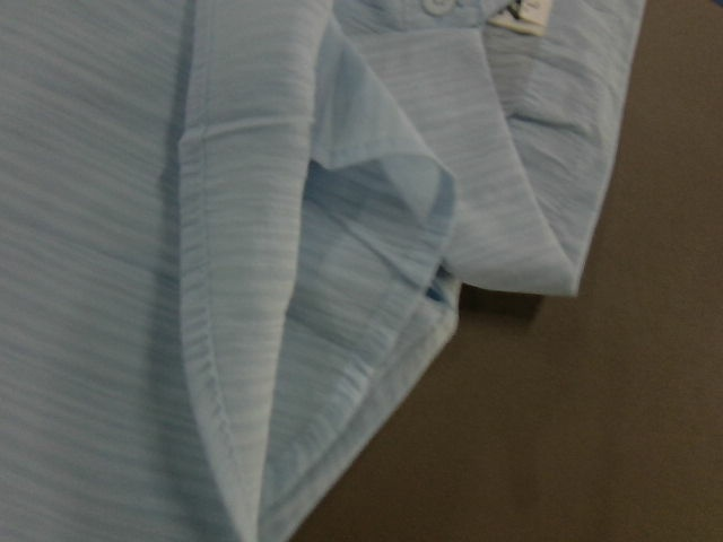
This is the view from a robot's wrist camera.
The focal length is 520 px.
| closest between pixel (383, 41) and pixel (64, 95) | pixel (64, 95) |
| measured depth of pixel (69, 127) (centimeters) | 15 |
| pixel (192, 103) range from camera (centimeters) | 16 |
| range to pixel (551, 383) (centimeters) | 18 |
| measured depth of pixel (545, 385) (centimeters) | 18 |
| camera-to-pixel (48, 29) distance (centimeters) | 16 |
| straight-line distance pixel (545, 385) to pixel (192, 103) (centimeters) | 15 |
